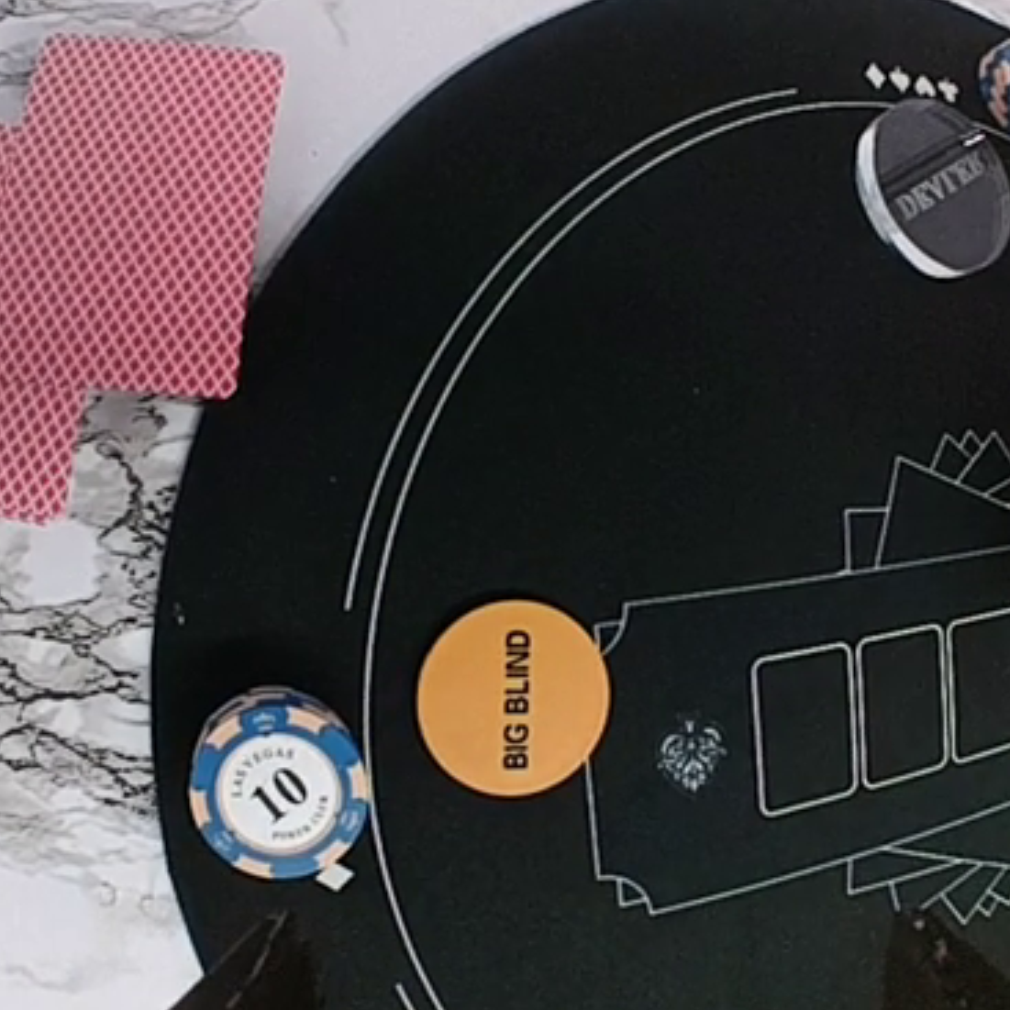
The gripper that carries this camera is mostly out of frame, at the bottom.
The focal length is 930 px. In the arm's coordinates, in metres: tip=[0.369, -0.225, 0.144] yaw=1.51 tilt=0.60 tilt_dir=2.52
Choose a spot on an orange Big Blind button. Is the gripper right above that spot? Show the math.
Orange Big Blind button: pixel (513, 681)
Spot straight below the gripper: (412, 744)
Gap right in the image ~ 0.025 m
Gap up in the image ~ 0.016 m
Image right, in the arm's axes = (cos(yaw), sin(yaw)) = (cos(1.51), sin(1.51)) = (0.061, 0.998)
Image up, in the arm's axes = (-sin(yaw), cos(yaw)) = (-0.998, 0.061)
Move = gap right * image right + gap up * image up = 0.025 * (0.061, 0.998) + 0.016 * (-0.998, 0.061) = (-0.014, 0.026) m
Goal = tip + move = (0.369, -0.225) + (-0.014, 0.026) = (0.355, -0.199) m
Length of the move = sqrt((-0.014)**2 + 0.026**2) = 0.030 m
Lined up (within 0.02 m)? 0.030 >= 0.02, so no
